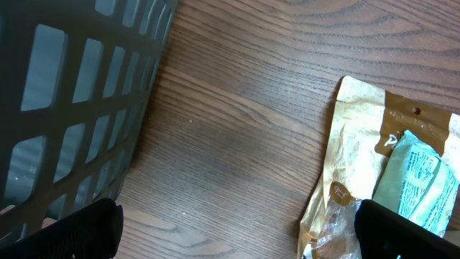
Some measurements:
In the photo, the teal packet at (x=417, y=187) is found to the right of the gripper.
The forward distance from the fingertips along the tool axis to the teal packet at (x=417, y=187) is 8.2 centimetres.
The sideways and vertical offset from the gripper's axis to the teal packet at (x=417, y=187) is 15.7 centimetres to the right and 5.6 centimetres down.
